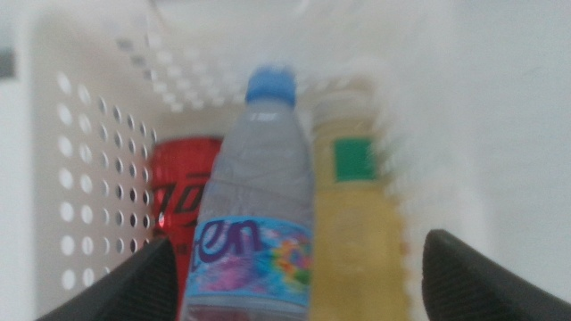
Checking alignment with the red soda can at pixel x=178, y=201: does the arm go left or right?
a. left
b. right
a

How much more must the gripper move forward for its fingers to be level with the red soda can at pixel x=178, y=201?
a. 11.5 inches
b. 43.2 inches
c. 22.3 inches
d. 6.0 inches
d

